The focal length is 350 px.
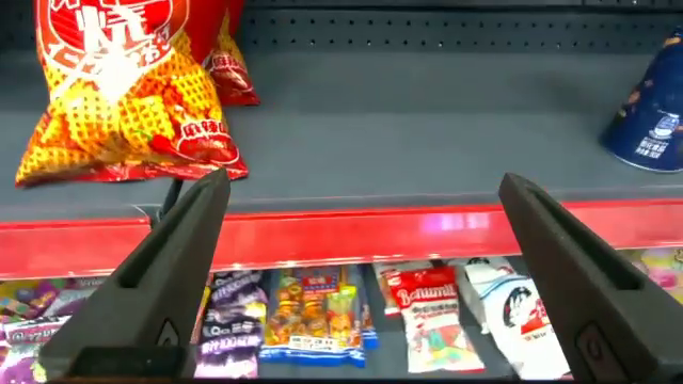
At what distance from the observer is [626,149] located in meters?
0.31

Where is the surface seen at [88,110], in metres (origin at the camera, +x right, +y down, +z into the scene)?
(-0.168, -0.057, 0.227)

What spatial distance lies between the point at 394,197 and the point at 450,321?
43.7 cm

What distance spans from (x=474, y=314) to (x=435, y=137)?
1.370ft

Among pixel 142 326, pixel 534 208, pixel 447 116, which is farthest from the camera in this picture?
pixel 447 116

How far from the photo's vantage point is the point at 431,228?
0.25m

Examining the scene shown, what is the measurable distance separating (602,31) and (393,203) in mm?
469

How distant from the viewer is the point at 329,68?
1.444 ft

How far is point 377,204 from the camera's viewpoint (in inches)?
10.12

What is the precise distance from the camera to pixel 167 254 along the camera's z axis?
8.7 cm

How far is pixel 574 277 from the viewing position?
0.09 meters

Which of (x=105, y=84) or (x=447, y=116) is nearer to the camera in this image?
(x=105, y=84)

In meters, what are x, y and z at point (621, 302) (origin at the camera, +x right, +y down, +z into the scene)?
(0.060, 0.023, 0.074)

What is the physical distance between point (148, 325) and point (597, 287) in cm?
9.7

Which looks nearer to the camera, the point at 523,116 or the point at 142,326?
the point at 142,326

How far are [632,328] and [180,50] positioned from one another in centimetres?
28.8

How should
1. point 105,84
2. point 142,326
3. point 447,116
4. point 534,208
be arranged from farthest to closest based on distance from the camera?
point 447,116, point 105,84, point 534,208, point 142,326

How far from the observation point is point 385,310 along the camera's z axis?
24.36 inches

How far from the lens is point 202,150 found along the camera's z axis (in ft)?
0.83

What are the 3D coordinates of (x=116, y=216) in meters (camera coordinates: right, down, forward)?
(-0.159, 0.014, 0.243)

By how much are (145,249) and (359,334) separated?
53.9 centimetres

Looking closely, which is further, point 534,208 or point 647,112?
point 647,112

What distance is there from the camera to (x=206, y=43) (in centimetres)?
28.5
